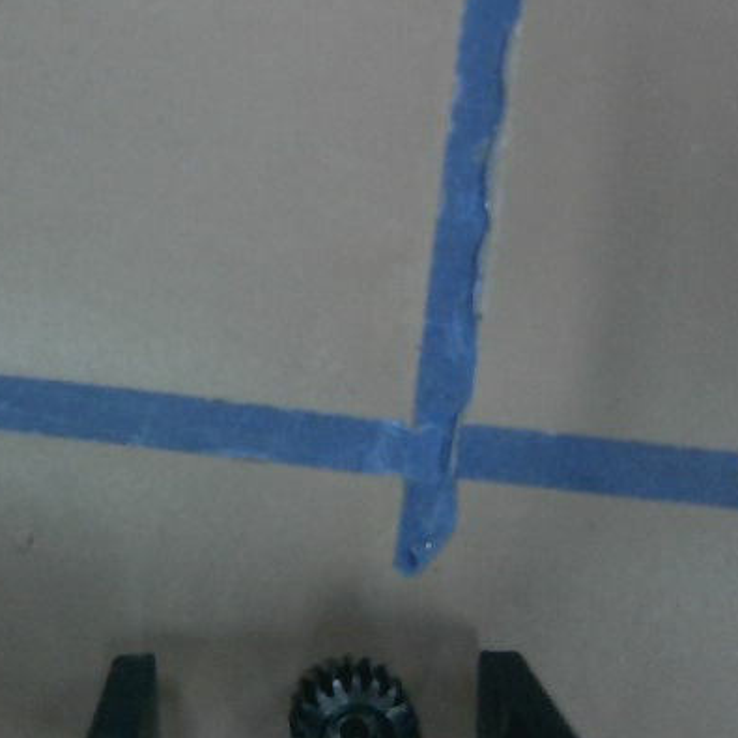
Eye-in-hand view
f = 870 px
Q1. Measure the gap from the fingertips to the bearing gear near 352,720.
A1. 0.4 in

